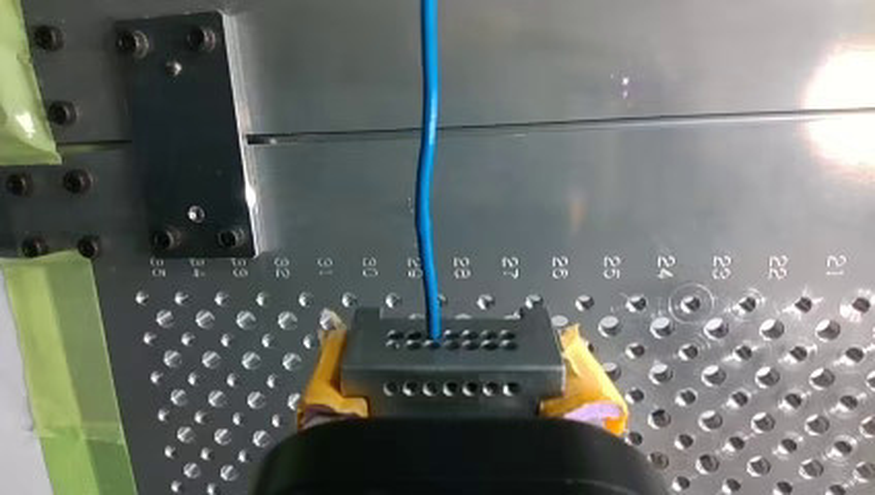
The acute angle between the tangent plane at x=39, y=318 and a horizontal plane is 1 deg.
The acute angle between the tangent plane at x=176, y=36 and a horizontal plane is 2 deg.
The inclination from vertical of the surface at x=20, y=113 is 79 deg.
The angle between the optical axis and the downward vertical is 18 deg.
